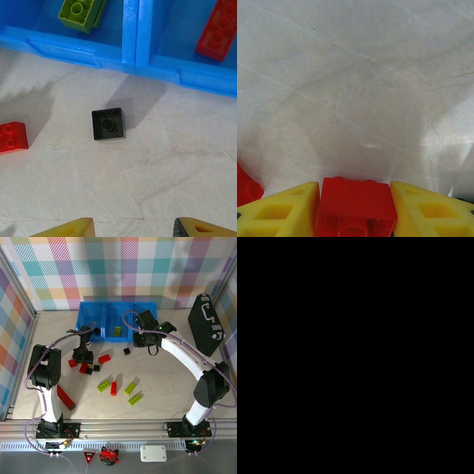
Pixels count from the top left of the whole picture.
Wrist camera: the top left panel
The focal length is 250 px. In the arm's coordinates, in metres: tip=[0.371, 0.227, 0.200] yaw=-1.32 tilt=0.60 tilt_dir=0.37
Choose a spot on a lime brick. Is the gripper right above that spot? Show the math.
Lime brick: pixel (84, 2)
Spot straight below the gripper: (148, 191)
Error right in the image ≈ -0.061 m
Error up in the image ≈ 0.198 m
Image right, in the arm's axes = (cos(yaw), sin(yaw)) = (cos(-1.32), sin(-1.32)) = (0.248, -0.969)
Image up, in the arm's axes = (-sin(yaw), cos(yaw)) = (0.969, 0.248)
Move = error right × image right + error up × image up = -0.061 × (0.248, -0.969) + 0.198 × (0.969, 0.248) = (0.177, 0.108) m
Target = tip + move = (0.371, 0.227) + (0.177, 0.108) = (0.548, 0.335) m
Length of the move = √(0.177² + 0.108²) = 0.207 m
Lined up (within 0.02 m)? 0.207 ≥ 0.02, so no
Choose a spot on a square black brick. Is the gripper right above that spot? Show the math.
Square black brick: pixel (108, 123)
Spot straight below the gripper: (148, 191)
Error right in the image ≈ -0.040 m
Error up in the image ≈ 0.071 m
Image right, in the arm's axes = (cos(yaw), sin(yaw)) = (cos(-1.32), sin(-1.32)) = (0.248, -0.969)
Image up, in the arm's axes = (-sin(yaw), cos(yaw)) = (0.969, 0.248)
Move = error right × image right + error up × image up = -0.040 × (0.248, -0.969) + 0.071 × (0.969, 0.248) = (0.059, 0.056) m
Target = tip + move = (0.371, 0.227) + (0.059, 0.056) = (0.430, 0.283) m
Length of the move = √(0.059² + 0.056²) = 0.081 m
Lined up (within 0.02 m)? 0.081 ≥ 0.02, so no
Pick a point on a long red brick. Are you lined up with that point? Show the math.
Long red brick: pixel (223, 24)
Spot straight below the gripper: (148, 191)
Error right in the image ≈ 0.083 m
Error up in the image ≈ 0.171 m
Image right, in the arm's axes = (cos(yaw), sin(yaw)) = (cos(-1.32), sin(-1.32)) = (0.248, -0.969)
Image up, in the arm's axes = (-sin(yaw), cos(yaw)) = (0.969, 0.248)
Move = error right × image right + error up × image up = 0.083 × (0.248, -0.969) + 0.171 × (0.969, 0.248) = (0.186, -0.038) m
Target = tip + move = (0.371, 0.227) + (0.186, -0.038) = (0.557, 0.189) m
Length of the move = √(0.186² + (-0.038)²) = 0.190 m
Lined up (within 0.02 m)? 0.190 ≥ 0.02, so no
